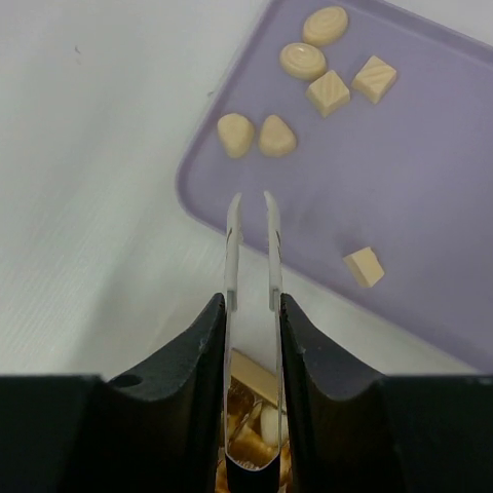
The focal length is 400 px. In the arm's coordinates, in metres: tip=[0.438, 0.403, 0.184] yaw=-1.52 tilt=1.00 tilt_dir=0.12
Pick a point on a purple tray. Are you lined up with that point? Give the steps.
Purple tray: at (457, 177)
Where the gripper would land if lowered vertically: (277, 302)
Offset right in the picture ≈ 0.140 m
Offset up in the picture ≈ 0.093 m
Picture right, in the arm's axes = (cos(yaw), sin(yaw)) = (cos(-1.52), sin(-1.52)) = (0.051, -0.999)
Picture up, in the arm's axes = (-sin(yaw), cos(yaw)) = (0.999, 0.051)
Move = offset right × picture right + offset up × picture up = 0.140 × (0.051, -0.999) + 0.093 × (0.999, 0.051) = (0.100, -0.135) m
Goal = tip + move = (0.438, 0.403) + (0.100, -0.135) = (0.538, 0.268) m
Length of the move = √(0.100² + (-0.135)²) = 0.168 m
Lined up (within 0.02 m)? 0.168 ≥ 0.02, so no
